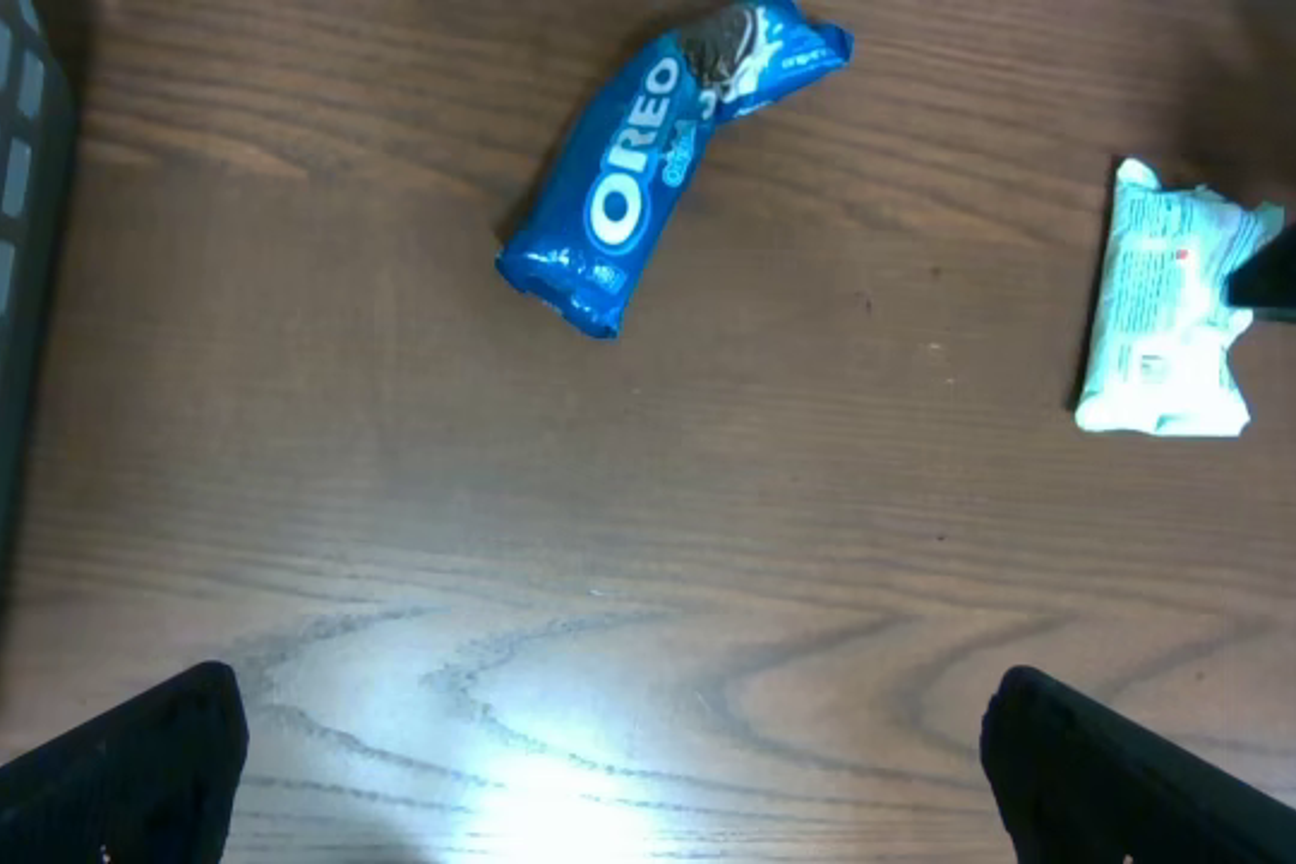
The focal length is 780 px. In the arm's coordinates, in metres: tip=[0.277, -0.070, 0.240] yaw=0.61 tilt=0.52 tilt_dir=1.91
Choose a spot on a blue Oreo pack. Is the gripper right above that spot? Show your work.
Blue Oreo pack: at (718, 68)
Going straight down, the gripper lands at: (522, 531)
Gap right in the picture: about 0.075 m
Gap up in the picture: about 0.191 m
Picture right, in the arm's axes = (cos(yaw), sin(yaw)) = (cos(0.61), sin(0.61)) = (0.820, 0.573)
Picture up, in the arm's axes = (-sin(yaw), cos(yaw)) = (-0.573, 0.820)
Move = gap right * picture right + gap up * picture up = 0.075 * (0.820, 0.573) + 0.191 * (-0.573, 0.820) = (-0.048, 0.200) m
Target = tip + move = (0.277, -0.070) + (-0.048, 0.200) = (0.229, 0.130) m
Length of the move = sqrt((-0.048)^2 + 0.200^2) = 0.206 m
Lined up (within 0.02 m)? 0.206 >= 0.02, so no
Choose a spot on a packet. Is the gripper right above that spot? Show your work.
Packet: at (1162, 392)
Going straight down, the gripper lands at: (522, 531)
Gap right in the picture: about 0.318 m
Gap up in the picture: about 0.068 m
Picture right, in the arm's axes = (cos(yaw), sin(yaw)) = (cos(0.61), sin(0.61)) = (0.820, 0.573)
Picture up, in the arm's axes = (-sin(yaw), cos(yaw)) = (-0.573, 0.820)
Move = gap right * picture right + gap up * picture up = 0.318 * (0.820, 0.573) + 0.068 * (-0.573, 0.820) = (0.222, 0.238) m
Target = tip + move = (0.277, -0.070) + (0.222, 0.238) = (0.499, 0.168) m
Length of the move = sqrt(0.222^2 + 0.238^2) = 0.325 m
Lined up (within 0.02 m)? 0.325 >= 0.02, so no
